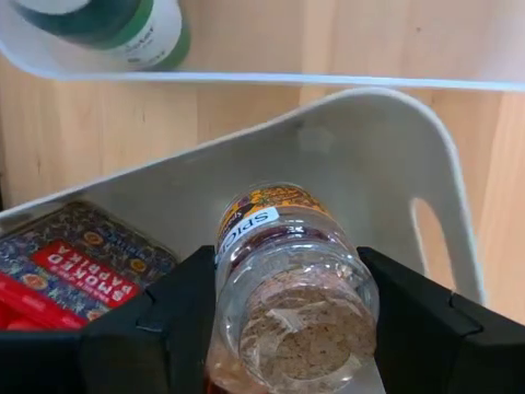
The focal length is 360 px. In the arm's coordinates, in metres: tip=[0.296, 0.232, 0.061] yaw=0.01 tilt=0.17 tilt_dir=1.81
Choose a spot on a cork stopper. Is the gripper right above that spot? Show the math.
Cork stopper: pixel (308, 327)
Going straight down, the gripper lands at: (285, 262)
Error right in the image: about 0.004 m
Error up in the image: about -0.001 m
Image right, in the arm's axes = (cos(yaw), sin(yaw)) = (cos(0.01), sin(0.01)) = (1.000, 0.010)
Image up, in the arm's axes = (-sin(yaw), cos(yaw)) = (-0.010, 1.000)
Move = error right * image right + error up * image up = 0.004 * (1.000, 0.010) + (-0.001) * (-0.010, 1.000) = (0.004, -0.001) m
New position = tip + move = (0.296, 0.232) + (0.004, -0.001) = (0.300, 0.231) m
Distance to move = sqrt(0.004^2 + (-0.001)^2) = 0.004 m
Lined up (within 0.02 m)? 0.004 < 0.02, so yes
